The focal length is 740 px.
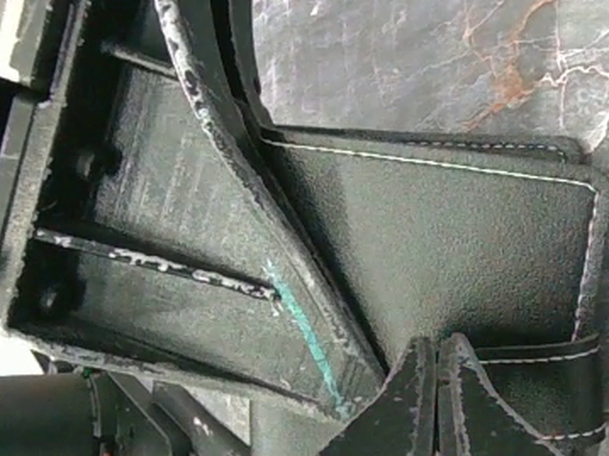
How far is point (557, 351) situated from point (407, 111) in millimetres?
95

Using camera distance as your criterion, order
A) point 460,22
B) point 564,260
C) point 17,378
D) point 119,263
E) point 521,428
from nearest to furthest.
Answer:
point 521,428 < point 564,260 < point 119,263 < point 460,22 < point 17,378

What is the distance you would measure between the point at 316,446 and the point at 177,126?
7.7 centimetres

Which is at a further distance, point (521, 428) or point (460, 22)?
point (460, 22)

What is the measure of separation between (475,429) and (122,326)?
0.097 m

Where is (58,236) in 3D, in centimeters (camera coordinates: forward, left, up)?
(15.5, 4.7, -0.2)

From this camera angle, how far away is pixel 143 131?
16.2 cm

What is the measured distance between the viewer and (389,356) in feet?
0.520

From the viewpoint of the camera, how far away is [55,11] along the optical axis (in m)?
0.144

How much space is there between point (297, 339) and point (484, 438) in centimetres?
7.5

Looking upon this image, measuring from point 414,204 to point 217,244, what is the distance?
0.043m

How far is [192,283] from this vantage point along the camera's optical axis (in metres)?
0.163

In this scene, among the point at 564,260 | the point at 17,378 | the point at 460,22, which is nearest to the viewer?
the point at 564,260

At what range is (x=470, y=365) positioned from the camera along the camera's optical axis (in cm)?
12.0

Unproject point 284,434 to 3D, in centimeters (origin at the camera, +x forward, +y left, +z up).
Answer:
(17.5, 0.4, -4.9)

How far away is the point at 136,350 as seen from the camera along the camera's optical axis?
16.3cm

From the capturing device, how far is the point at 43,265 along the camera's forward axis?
15.9 cm

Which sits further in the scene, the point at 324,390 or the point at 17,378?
the point at 17,378

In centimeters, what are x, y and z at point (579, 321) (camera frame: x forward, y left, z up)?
(14.0, -5.5, -1.9)

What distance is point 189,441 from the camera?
1.046 ft

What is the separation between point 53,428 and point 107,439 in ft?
0.080

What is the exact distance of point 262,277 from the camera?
16.0 cm
